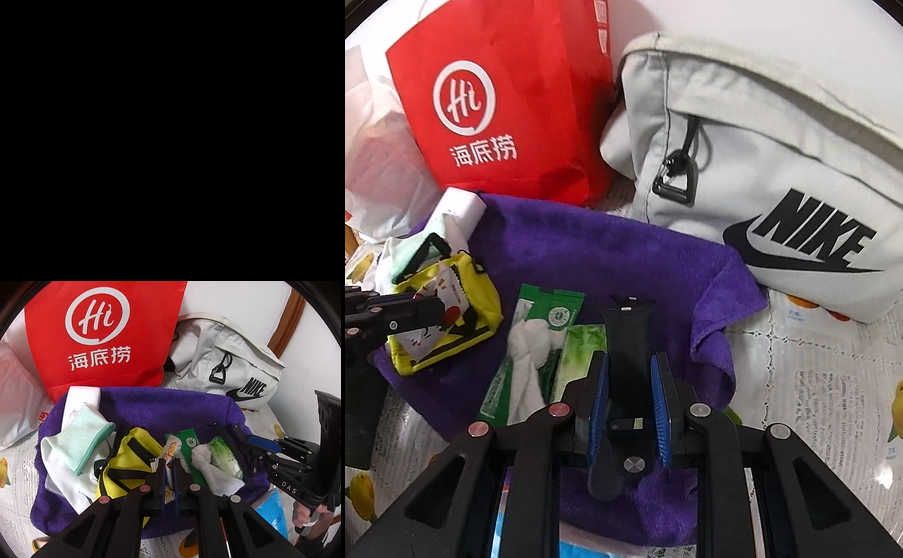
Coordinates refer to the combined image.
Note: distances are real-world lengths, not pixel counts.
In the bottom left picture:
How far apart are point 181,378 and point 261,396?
0.212 m

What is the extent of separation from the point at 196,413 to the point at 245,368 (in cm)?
14.0

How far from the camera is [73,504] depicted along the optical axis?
0.095 metres

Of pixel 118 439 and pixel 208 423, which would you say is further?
pixel 208 423

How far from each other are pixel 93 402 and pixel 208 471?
18.2cm

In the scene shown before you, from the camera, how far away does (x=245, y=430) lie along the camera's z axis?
21.8 cm

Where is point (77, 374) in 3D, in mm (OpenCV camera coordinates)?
(-143, -85, 155)

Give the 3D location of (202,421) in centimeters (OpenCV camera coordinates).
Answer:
(6.5, -1.4, 24.1)

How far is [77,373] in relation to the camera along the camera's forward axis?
15.4cm

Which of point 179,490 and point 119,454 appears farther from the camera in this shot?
point 119,454

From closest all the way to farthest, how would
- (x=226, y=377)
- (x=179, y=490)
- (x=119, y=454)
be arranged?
(x=179, y=490) < (x=119, y=454) < (x=226, y=377)

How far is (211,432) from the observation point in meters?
0.229

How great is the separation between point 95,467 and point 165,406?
16.2 centimetres

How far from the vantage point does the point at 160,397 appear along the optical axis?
0.222m

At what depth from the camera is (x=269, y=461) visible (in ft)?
0.400

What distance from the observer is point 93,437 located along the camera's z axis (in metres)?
0.115

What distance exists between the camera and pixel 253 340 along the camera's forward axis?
0.175 metres
